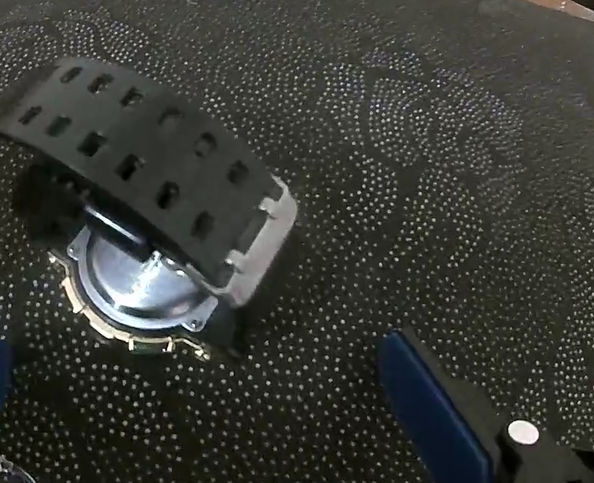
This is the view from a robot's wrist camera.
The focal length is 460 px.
Operator: Is the point at (266, 29) at less than 400 millimetres from the camera?
[A] No [B] Yes
Robot: B
Operator: Could you estimate how far the point at (455, 24) is from the camera?
[A] 198 millimetres [B] 311 millimetres
Robot: A
Operator: How far into the scene is the point at (306, 165), counting from the camera?
[A] 331 millimetres [B] 216 millimetres [C] 140 millimetres
Robot: C
Operator: please estimate depth for the point at (365, 438)
[A] 107 millimetres [B] 26 millimetres [C] 53 millimetres [D] 216 millimetres
Robot: A
Operator: The point at (306, 165) to the point at (266, 29), how far?
[A] 68 millimetres [B] 29 millimetres [C] 44 millimetres [D] 19 millimetres
Robot: A
Operator: Estimate the distance that separates the point at (191, 480) and the point at (65, 25).
[A] 1390 millimetres [B] 171 millimetres [C] 344 millimetres [D] 691 millimetres
Robot: B
Operator: Check whether the distance from the camera to the point at (546, 414) is below 90 millimetres.
[A] No [B] Yes
Robot: A
